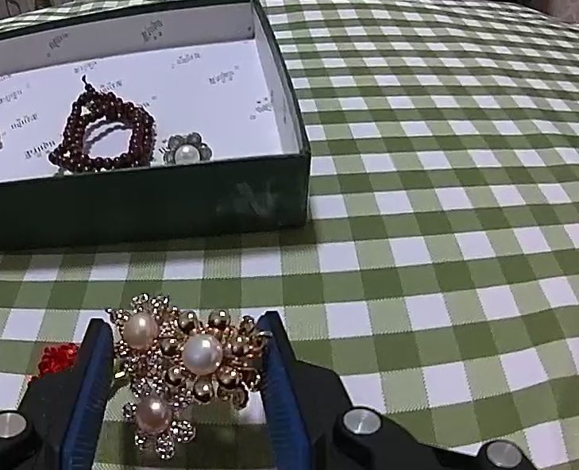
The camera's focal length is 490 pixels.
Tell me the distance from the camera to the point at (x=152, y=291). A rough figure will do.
approx. 7 inches
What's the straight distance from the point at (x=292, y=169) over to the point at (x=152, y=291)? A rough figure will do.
approx. 3 inches
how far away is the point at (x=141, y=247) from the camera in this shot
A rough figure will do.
approx. 7 inches
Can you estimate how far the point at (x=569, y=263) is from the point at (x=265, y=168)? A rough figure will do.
approx. 5 inches
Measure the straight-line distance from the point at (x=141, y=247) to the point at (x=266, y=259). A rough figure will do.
approx. 2 inches
